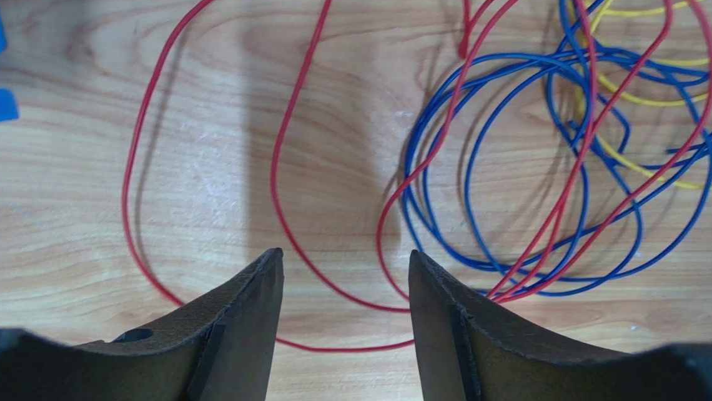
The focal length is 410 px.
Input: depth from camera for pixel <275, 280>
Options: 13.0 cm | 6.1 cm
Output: 13.0 cm
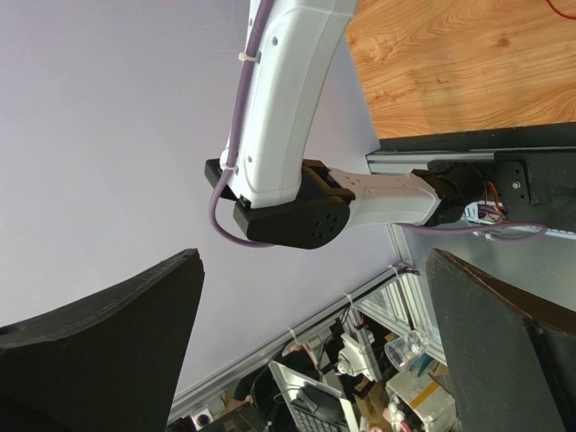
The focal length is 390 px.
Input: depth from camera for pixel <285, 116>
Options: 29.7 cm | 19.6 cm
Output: 29.7 cm
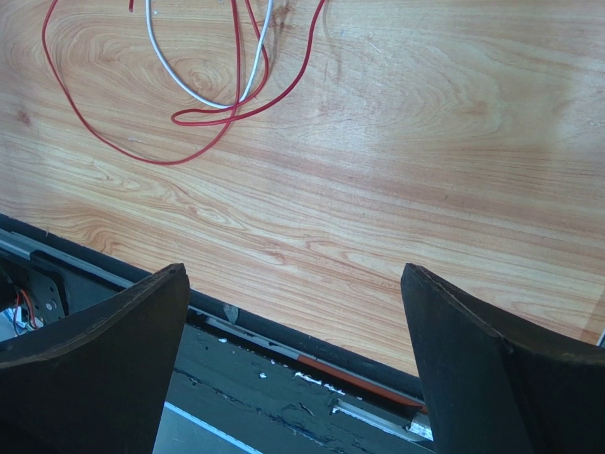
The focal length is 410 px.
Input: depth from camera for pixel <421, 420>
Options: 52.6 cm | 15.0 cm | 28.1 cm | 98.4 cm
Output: 28.1 cm
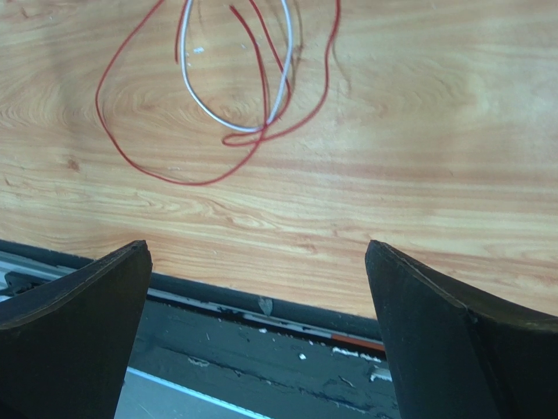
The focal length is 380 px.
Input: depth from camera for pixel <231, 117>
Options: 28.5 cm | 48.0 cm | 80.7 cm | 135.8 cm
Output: 28.5 cm
